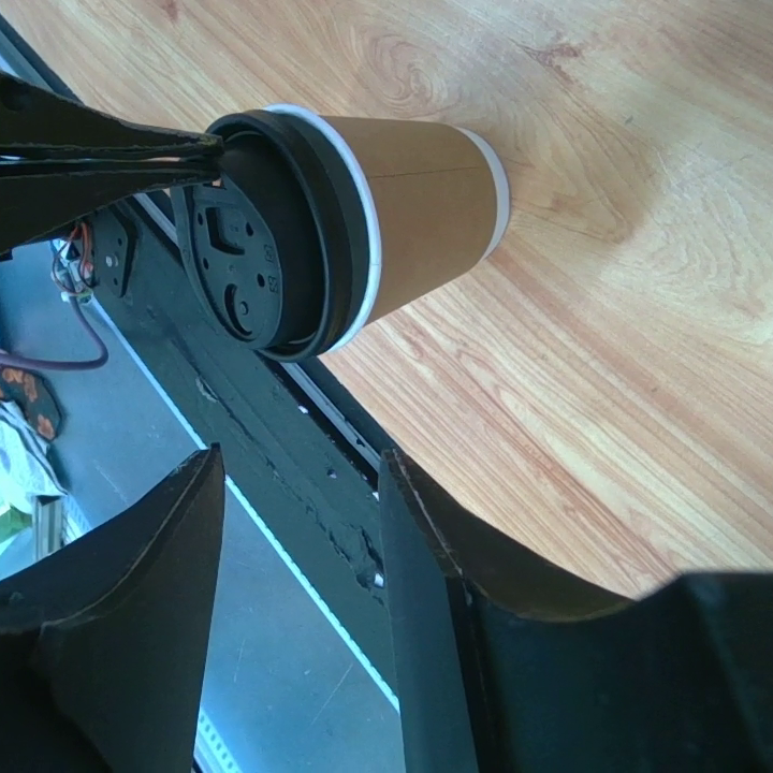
Operator: Could you work out how far sideways the hand has to go to line up with the tan paper cup?
(A) 42 millimeters to the left
(B) 42 millimeters to the right
Robot: (B) 42 millimeters to the right
Operator: How much more forward travel do the fingers need to be level with the tan paper cup?
(A) 856 millimeters
(B) 455 millimeters
(C) 242 millimeters
(D) 129 millimeters
Robot: (D) 129 millimeters
